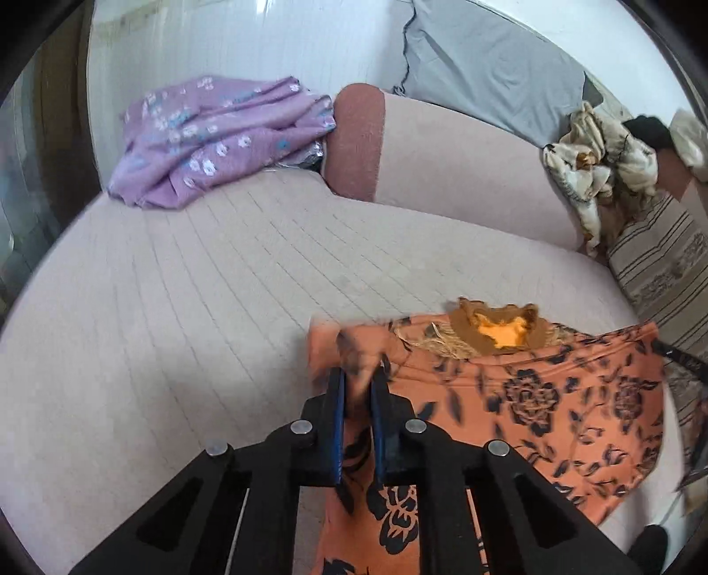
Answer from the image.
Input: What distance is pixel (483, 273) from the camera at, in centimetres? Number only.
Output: 38
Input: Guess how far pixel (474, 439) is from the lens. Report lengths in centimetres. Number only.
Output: 18
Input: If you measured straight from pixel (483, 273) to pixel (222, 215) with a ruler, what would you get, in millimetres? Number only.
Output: 413
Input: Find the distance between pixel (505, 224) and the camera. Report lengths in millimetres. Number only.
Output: 518
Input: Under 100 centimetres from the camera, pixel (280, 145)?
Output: Yes
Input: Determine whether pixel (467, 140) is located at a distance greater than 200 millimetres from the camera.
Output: Yes
